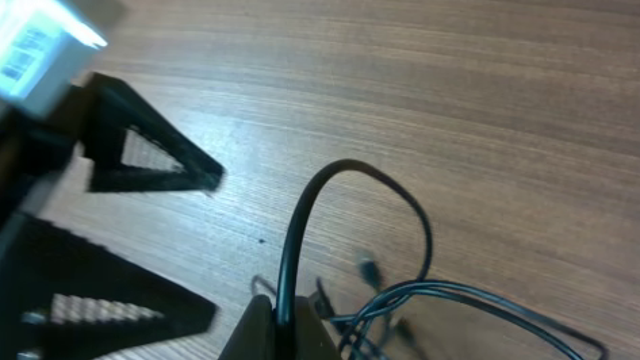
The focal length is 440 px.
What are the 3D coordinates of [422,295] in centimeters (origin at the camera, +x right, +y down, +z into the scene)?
(8.6, 9.8, 38.6)

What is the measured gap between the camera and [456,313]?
37.6cm

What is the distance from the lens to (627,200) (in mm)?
368

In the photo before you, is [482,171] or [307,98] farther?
[307,98]

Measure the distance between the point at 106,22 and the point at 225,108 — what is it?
36.5cm

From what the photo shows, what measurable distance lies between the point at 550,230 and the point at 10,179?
0.38 metres

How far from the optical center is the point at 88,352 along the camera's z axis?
0.15 metres

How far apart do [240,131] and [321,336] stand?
425 mm

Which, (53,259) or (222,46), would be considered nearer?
(53,259)

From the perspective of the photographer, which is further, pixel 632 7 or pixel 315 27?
pixel 315 27

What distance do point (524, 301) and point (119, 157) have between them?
320mm

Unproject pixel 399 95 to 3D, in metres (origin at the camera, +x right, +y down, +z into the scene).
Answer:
(0.079, -0.085, 0.444)

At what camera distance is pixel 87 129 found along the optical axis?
21.7cm

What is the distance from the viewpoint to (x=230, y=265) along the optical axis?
0.44m

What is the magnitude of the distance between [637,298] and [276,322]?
36.3 cm

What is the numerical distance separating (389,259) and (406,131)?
123 millimetres

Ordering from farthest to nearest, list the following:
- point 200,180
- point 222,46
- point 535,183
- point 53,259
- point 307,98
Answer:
point 222,46, point 307,98, point 535,183, point 200,180, point 53,259

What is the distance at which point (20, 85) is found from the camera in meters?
0.13

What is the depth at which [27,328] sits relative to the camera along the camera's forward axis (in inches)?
5.55

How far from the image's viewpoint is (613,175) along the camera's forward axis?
0.38 metres

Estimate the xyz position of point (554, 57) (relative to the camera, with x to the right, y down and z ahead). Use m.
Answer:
(0.214, -0.113, 0.415)

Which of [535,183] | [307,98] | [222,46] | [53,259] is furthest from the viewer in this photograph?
[222,46]

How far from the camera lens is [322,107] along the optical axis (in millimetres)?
463
